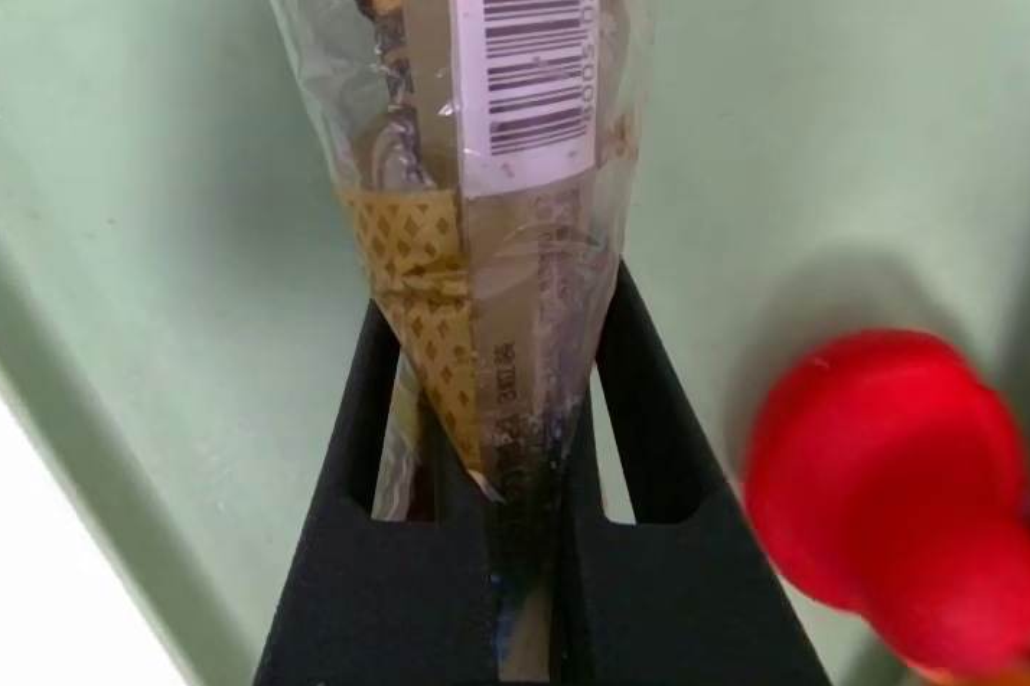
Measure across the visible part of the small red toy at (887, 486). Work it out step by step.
True span ≈ 5.3 cm
Opposite edges: (852, 334), (932, 681)
Span in the image = √((932 − 852)² + (681 − 334)²) = 356 px
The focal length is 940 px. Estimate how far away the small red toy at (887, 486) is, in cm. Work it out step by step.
Distance = focal length × true span ÷ span in the image = 940 × 5.3 ÷ 356 = 14.0 cm
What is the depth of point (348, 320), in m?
0.162
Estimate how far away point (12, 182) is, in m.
0.155
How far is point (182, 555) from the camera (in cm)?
16.8
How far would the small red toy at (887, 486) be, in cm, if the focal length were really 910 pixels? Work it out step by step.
Distance = focal length × true span ÷ span in the image = 910 × 5.3 ÷ 356 = 13.5 cm
